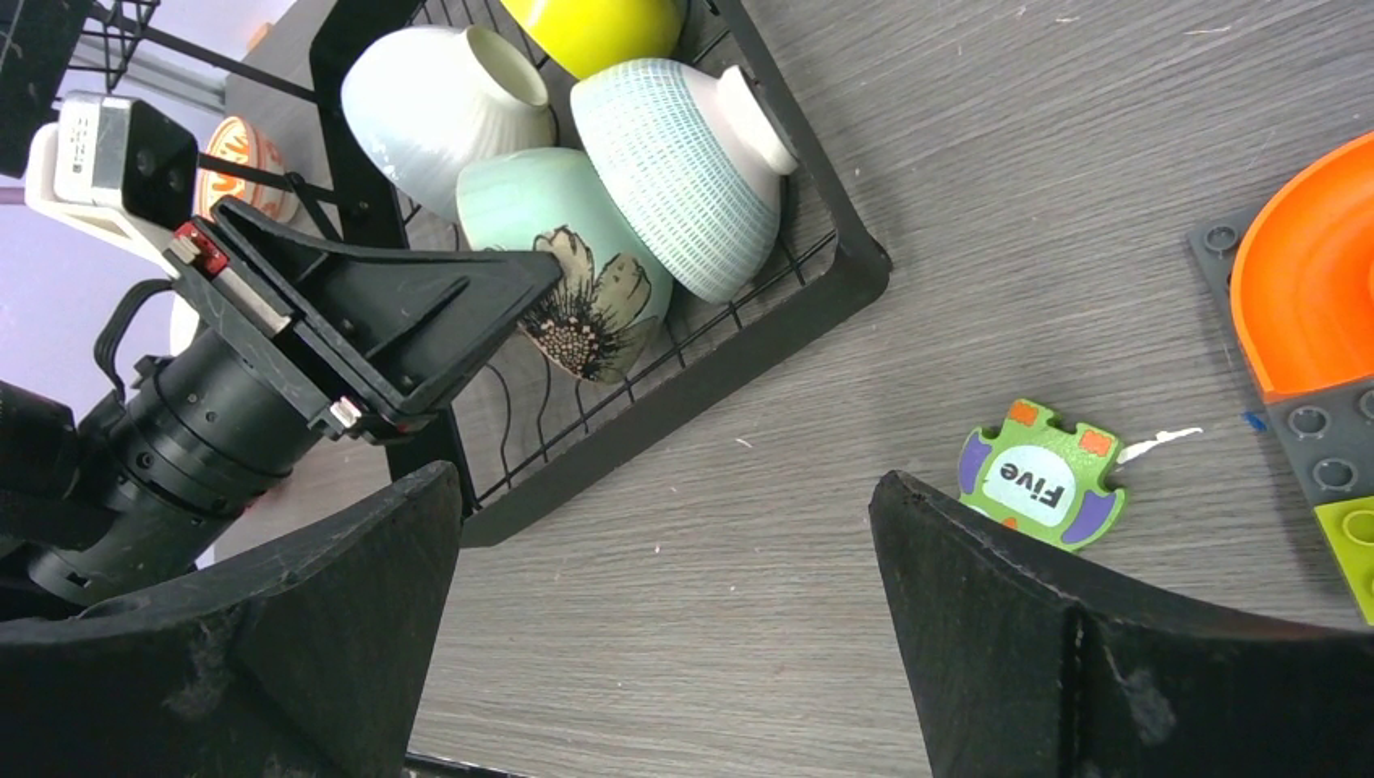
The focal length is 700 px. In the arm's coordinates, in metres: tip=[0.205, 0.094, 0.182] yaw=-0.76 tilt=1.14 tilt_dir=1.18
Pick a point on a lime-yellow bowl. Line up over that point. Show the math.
Lime-yellow bowl: at (598, 33)
Going straight down, the gripper lands at: (933, 488)
Error right in the picture: about -0.110 m
Error up in the picture: about 0.203 m
Picture right, in the arm's axes = (cos(yaw), sin(yaw)) = (cos(-0.76), sin(-0.76)) = (0.725, -0.689)
Picture up, in the arm's axes = (-sin(yaw), cos(yaw)) = (0.689, 0.725)
Move = error right * picture right + error up * picture up = -0.110 * (0.725, -0.689) + 0.203 * (0.689, 0.725) = (0.060, 0.223) m
Goal = tip + move = (0.205, 0.094) + (0.060, 0.223) = (0.265, 0.317) m
Length of the move = sqrt(0.060^2 + 0.223^2) = 0.231 m
Lined up before the move (within 0.02 m)? 0.231 >= 0.02, so no
